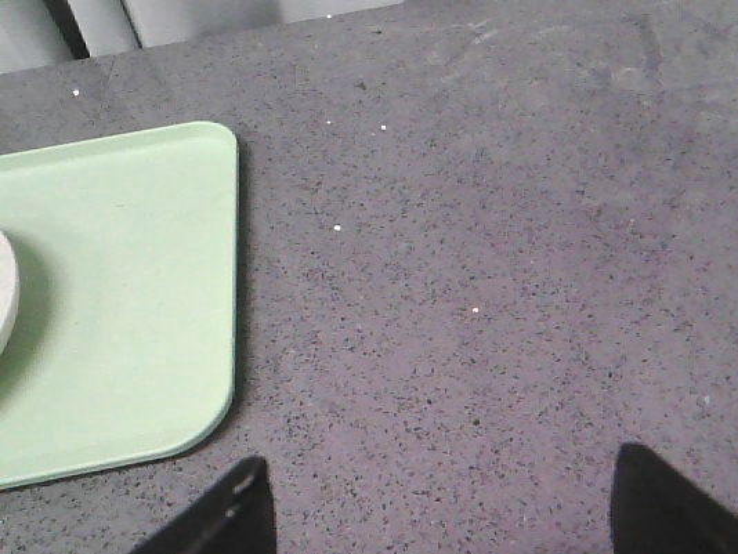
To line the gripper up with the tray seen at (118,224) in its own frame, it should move 216 mm left and 31 mm down.
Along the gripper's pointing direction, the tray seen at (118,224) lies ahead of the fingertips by 343 mm.
